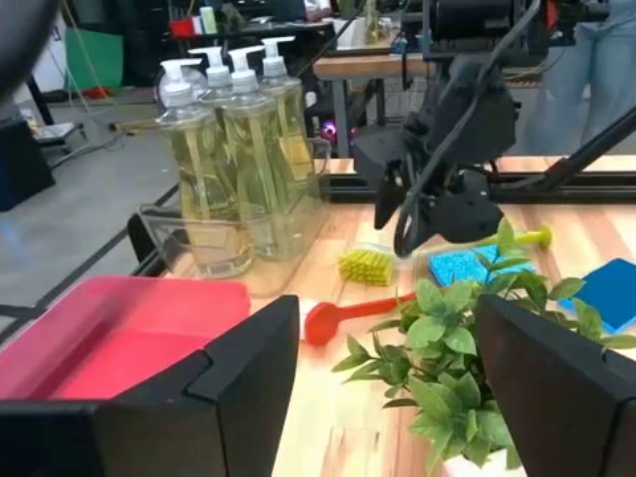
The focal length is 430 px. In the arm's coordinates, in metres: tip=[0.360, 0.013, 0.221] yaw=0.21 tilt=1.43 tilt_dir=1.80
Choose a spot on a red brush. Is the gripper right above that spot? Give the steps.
Red brush: pixel (323, 318)
Going straight down, the gripper lands: below the picture
Gap right in the picture ≈ -0.062 m
Gap up in the picture ≈ 0.243 m
Picture right, in the arm's axes = (cos(yaw), sin(yaw)) = (cos(0.21), sin(0.21)) = (0.978, 0.208)
Picture up, in the arm's axes = (-sin(yaw), cos(yaw)) = (-0.208, 0.978)
Move = gap right * picture right + gap up * picture up = -0.062 * (0.978, 0.208) + 0.243 * (-0.208, 0.978) = (-0.111, 0.225) m
Goal = tip + move = (0.360, 0.013) + (-0.111, 0.225) = (0.249, 0.238) m
Length of the move = sqrt((-0.111)^2 + 0.225^2) = 0.251 m
Lined up (within 0.02 m)? 0.251 >= 0.02, so no
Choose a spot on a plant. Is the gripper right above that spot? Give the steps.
Plant: pixel (429, 366)
Going straight down, the gripper lands: below the picture
Gap right in the picture ≈ 0.018 m
Gap up in the picture ≈ 0.081 m
Picture right, in the arm's axes = (cos(yaw), sin(yaw)) = (cos(0.21), sin(0.21)) = (0.978, 0.208)
Picture up, in the arm's axes = (-sin(yaw), cos(yaw)) = (-0.208, 0.978)
Move = gap right * picture right + gap up * picture up = 0.018 * (0.978, 0.208) + 0.081 * (-0.208, 0.978) = (0.001, 0.083) m
Goal = tip + move = (0.360, 0.013) + (0.001, 0.083) = (0.361, 0.096) m
Length of the move = sqrt(0.001^2 + 0.083^2) = 0.083 m
Lined up (within 0.02 m)? 0.083 >= 0.02, so no
